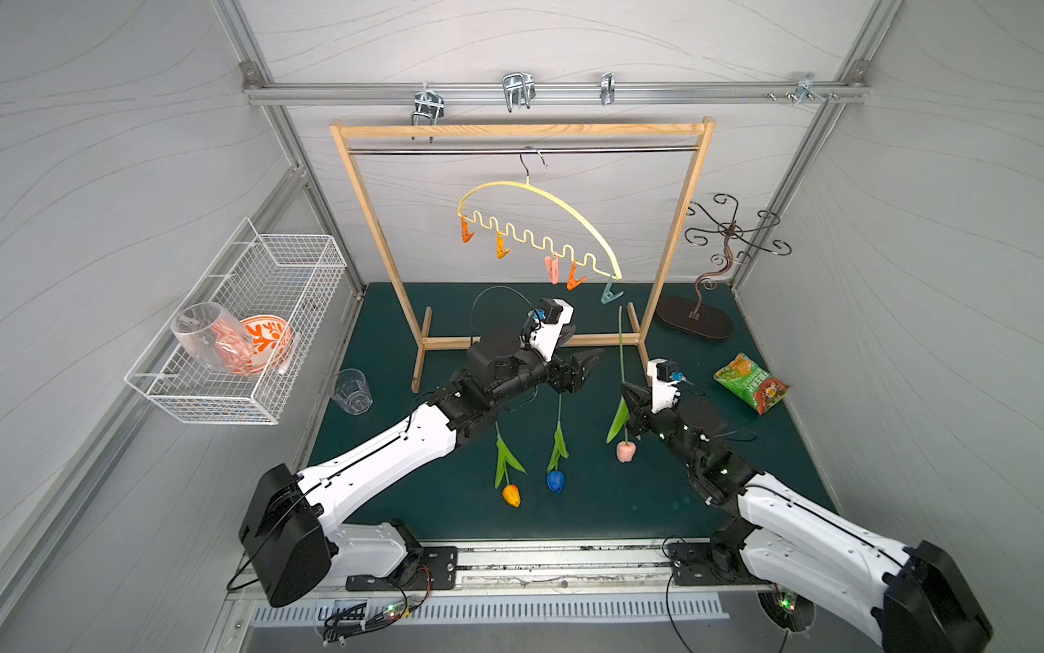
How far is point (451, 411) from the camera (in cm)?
55.1
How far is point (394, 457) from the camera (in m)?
0.474
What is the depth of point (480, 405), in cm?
56.6
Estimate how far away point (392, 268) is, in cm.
84.8
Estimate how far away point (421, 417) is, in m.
0.525
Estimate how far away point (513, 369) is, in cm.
55.7
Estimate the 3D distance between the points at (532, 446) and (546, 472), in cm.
6.4
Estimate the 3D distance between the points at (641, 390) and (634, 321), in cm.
40.3
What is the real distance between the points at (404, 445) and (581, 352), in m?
0.287
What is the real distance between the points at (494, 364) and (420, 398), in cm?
11.6
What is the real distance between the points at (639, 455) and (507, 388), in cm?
38.8
